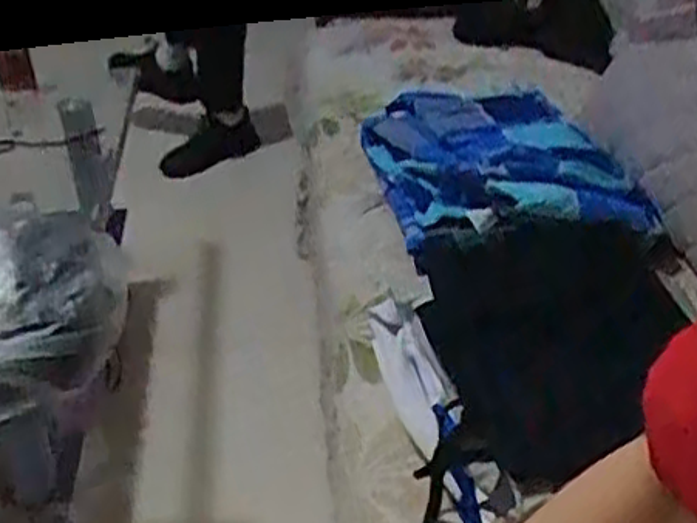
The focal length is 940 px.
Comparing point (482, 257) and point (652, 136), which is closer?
point (482, 257)

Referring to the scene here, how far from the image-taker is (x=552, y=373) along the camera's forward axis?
41.57 inches

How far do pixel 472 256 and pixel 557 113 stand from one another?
1.477 feet

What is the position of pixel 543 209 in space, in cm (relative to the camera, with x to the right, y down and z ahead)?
(22.1, -5.9, 106.7)

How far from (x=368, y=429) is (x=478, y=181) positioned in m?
0.367

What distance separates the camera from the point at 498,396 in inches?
40.19

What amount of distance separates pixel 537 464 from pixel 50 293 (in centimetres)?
56.5

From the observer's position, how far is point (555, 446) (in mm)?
1062

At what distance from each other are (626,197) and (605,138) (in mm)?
125

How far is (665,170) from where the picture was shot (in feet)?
3.710

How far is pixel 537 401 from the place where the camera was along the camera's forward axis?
1.045 metres

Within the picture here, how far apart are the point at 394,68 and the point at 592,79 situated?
1.354ft

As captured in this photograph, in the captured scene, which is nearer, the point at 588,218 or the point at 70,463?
the point at 588,218

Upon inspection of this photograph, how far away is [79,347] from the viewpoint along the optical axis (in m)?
1.002

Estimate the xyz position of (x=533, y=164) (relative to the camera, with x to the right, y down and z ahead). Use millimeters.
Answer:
(217, -113, 1097)

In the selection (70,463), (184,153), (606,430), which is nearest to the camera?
(606,430)

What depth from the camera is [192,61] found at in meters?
2.165

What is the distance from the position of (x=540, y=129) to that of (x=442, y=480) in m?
0.693

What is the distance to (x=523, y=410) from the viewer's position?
103.8 centimetres

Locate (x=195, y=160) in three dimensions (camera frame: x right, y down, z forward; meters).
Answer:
(-0.377, -0.249, 2.317)

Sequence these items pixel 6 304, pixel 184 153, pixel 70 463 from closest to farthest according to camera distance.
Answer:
pixel 6 304
pixel 70 463
pixel 184 153

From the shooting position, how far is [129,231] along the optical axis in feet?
5.690
